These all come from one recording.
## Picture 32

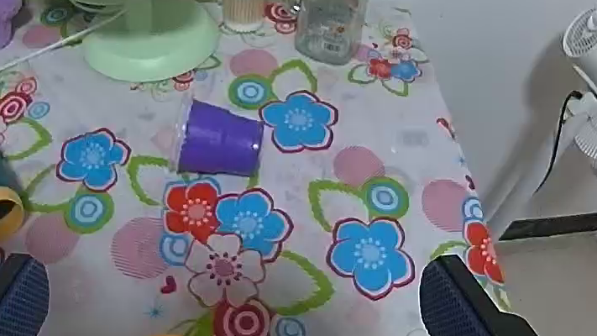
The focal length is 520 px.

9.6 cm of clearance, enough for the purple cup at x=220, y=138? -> Yes
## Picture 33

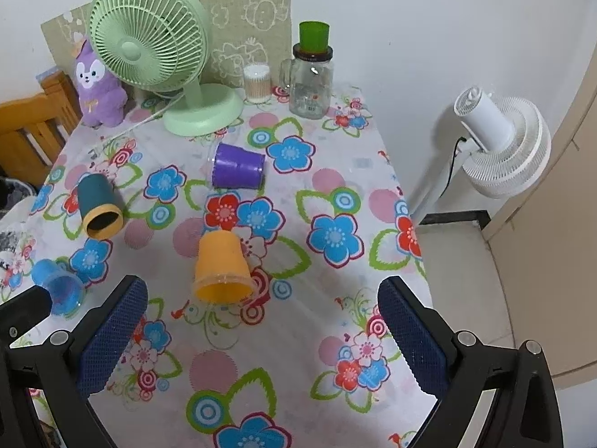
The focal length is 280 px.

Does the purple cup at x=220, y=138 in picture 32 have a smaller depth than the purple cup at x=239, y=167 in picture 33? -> No
